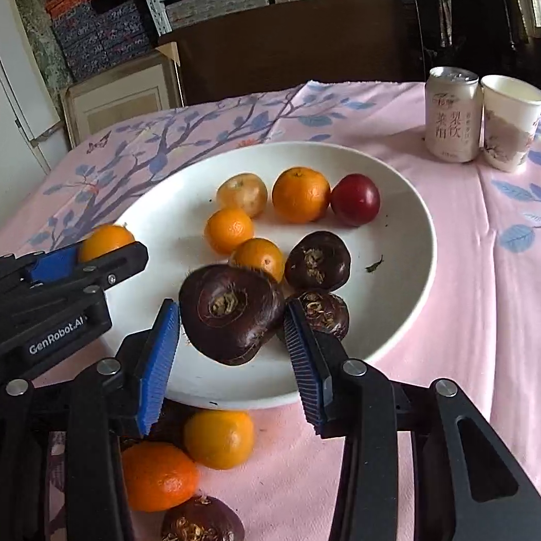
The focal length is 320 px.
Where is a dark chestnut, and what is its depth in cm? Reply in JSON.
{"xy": [229, 308], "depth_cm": 11.4}
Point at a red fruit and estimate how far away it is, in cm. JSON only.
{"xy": [355, 199], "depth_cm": 21.6}
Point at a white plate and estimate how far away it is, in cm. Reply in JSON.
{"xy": [167, 219], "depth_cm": 29.9}
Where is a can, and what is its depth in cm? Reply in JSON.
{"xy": [452, 90], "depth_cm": 22.3}
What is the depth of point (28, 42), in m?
1.06
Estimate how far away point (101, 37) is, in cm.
115.6
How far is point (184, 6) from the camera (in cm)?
97.2
